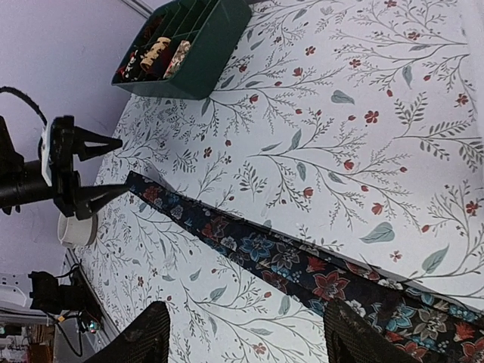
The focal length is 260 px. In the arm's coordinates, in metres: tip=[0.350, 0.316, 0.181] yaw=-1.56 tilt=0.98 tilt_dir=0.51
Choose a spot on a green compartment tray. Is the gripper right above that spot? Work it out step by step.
Green compartment tray: at (212, 24)
Spot straight below the gripper: (344, 285)
Offset right in the picture: about -0.116 m
Offset up in the picture: about 0.381 m
Picture right, in the arm's axes = (cos(yaw), sin(yaw)) = (cos(-1.56), sin(-1.56)) = (0.011, -1.000)
Picture up, in the arm's axes = (-sin(yaw), cos(yaw)) = (1.000, 0.011)
Move = offset right * picture right + offset up * picture up = -0.116 * (0.011, -1.000) + 0.381 * (1.000, 0.011) = (0.380, 0.120) m
New position = tip + move = (0.350, 0.316) + (0.380, 0.120) = (0.730, 0.436) m
Distance to move = sqrt(0.380^2 + 0.120^2) = 0.398 m
Lined up (within 0.02 m)? 0.398 >= 0.02, so no
